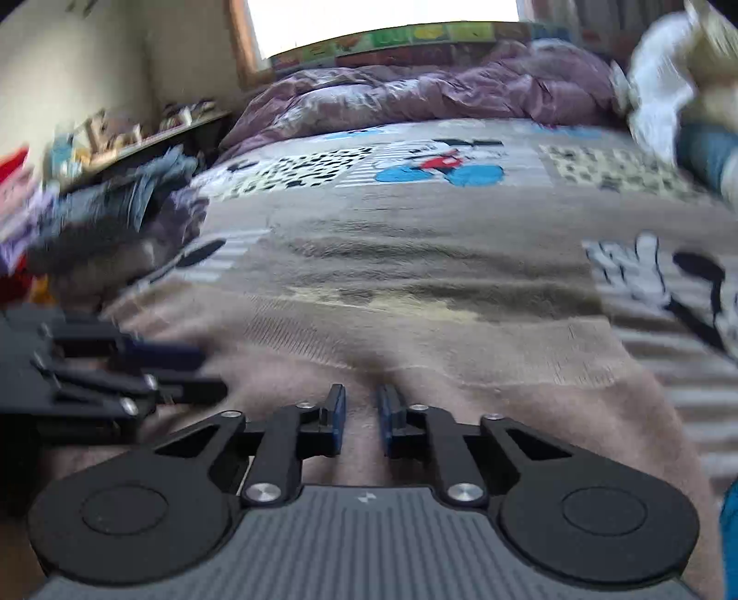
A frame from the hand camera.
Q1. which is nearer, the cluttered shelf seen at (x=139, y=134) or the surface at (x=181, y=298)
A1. the surface at (x=181, y=298)

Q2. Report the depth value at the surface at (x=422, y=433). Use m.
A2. 0.090 m

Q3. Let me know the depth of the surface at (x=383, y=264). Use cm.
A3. 26.8 cm

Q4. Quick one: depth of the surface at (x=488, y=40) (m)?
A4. 1.033 m

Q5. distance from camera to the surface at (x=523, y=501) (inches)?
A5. 2.0 in

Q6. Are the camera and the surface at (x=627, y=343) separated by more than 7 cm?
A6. yes

